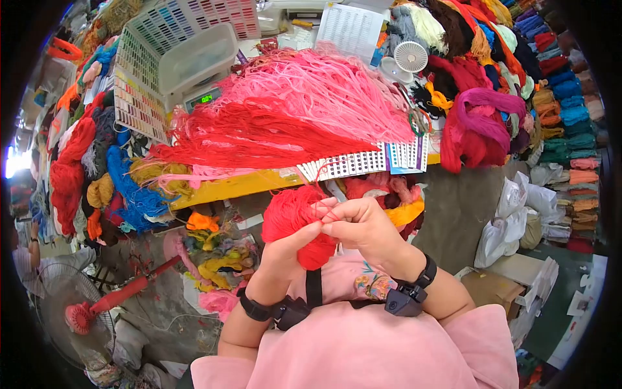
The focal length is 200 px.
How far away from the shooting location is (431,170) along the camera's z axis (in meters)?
1.332

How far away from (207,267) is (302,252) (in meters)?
1.020

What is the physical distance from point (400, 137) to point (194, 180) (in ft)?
2.299

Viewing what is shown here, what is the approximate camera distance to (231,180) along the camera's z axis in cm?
58.8

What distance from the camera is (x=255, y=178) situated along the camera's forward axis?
1.966 ft

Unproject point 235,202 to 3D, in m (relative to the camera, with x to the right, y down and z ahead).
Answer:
(-0.460, 0.046, 1.148)

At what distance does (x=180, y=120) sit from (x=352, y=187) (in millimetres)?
901

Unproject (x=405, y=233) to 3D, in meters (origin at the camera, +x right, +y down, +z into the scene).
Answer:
(0.507, 0.210, 0.981)

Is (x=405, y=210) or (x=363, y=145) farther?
(x=405, y=210)

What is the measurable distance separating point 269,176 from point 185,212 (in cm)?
52.9

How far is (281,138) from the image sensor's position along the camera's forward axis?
0.551 metres

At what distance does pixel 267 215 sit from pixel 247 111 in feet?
1.149

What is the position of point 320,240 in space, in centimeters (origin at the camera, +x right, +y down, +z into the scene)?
(1.1, 5.7, 24.7)

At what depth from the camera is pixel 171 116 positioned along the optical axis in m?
0.549

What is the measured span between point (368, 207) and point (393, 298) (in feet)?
0.389

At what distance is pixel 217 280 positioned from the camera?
40.56 inches

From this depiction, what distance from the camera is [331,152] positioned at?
603mm

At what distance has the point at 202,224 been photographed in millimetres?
778

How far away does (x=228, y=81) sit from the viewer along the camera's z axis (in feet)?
1.681

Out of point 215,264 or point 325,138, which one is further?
point 215,264
